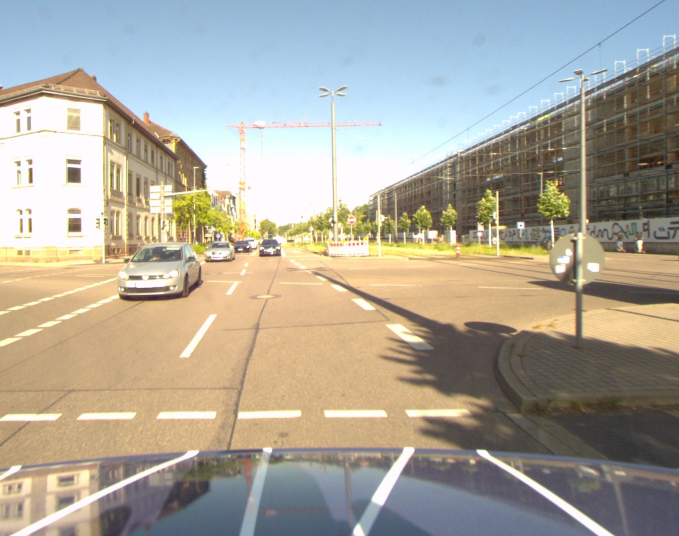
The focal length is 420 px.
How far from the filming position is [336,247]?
102 feet

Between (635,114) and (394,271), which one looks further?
(635,114)

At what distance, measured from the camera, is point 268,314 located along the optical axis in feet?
29.5

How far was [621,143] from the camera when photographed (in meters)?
62.1

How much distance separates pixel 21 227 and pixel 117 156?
29.4ft

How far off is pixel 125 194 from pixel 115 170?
8.59 feet

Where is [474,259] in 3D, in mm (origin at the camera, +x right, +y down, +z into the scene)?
(8061, -609, 28373)

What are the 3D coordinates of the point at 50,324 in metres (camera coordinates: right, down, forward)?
(-6.04, 1.20, 7.89)

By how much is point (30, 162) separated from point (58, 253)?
9.23 m

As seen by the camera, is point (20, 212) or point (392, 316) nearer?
point (392, 316)

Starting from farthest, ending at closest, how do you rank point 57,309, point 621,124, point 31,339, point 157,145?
point 621,124
point 157,145
point 57,309
point 31,339

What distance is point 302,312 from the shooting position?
363 inches

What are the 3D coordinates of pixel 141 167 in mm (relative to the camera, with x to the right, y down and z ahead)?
(-19195, -9627, 36916)

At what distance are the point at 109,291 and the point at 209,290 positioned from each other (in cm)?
330

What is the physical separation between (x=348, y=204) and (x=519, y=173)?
45384mm

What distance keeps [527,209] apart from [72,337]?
80.6m

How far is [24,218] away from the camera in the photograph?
26.8 metres

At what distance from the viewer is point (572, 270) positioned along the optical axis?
5205mm

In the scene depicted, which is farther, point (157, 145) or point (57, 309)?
point (157, 145)

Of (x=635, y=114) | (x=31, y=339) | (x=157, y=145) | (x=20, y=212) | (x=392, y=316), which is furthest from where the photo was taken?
(x=635, y=114)

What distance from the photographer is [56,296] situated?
11449 millimetres

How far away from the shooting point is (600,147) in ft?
202

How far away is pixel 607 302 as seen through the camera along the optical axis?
10.5m
